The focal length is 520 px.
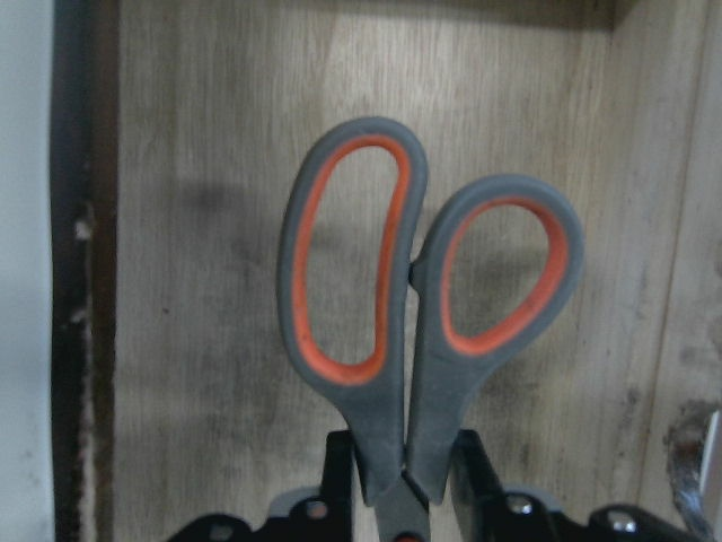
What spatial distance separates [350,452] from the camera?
14.3cm

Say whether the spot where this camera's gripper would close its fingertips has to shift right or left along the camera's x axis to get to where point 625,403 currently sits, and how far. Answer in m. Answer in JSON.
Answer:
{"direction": "right", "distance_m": 0.079}

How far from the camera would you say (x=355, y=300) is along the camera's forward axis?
0.196m

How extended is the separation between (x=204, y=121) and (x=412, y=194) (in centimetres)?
8.9

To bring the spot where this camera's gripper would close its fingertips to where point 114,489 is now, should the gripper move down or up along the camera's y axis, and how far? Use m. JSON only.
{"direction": "down", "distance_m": 0.028}

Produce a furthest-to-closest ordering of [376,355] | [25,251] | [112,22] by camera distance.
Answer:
[112,22] → [376,355] → [25,251]

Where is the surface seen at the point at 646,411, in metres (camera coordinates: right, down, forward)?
(0.093, 0.045, 0.170)

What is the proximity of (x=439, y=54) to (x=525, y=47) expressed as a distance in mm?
30

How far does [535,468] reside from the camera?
0.213 meters

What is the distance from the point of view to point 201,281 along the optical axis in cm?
19.3

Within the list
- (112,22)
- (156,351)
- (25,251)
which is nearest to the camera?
(25,251)

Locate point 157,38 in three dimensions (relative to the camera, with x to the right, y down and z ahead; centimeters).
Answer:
(-6.9, -7.9, 17.7)

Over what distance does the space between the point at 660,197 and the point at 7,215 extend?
0.176m

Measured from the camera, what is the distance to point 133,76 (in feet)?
0.588

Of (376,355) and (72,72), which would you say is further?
(376,355)

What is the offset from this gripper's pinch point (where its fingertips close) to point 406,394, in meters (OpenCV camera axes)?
(0.003, -0.016, 0.020)

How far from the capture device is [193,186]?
0.186 meters

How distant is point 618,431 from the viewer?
184 millimetres

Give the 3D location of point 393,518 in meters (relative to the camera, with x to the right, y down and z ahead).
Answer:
(0.009, 0.068, 0.146)

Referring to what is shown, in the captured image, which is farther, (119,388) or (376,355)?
(119,388)

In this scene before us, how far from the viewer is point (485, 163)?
0.190 meters

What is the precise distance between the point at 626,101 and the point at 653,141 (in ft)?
0.072

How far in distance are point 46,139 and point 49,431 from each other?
0.061 metres

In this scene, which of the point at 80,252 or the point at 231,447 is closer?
the point at 80,252

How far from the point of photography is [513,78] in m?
0.185

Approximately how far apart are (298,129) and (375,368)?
0.301 feet

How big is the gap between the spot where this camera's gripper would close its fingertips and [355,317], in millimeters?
57
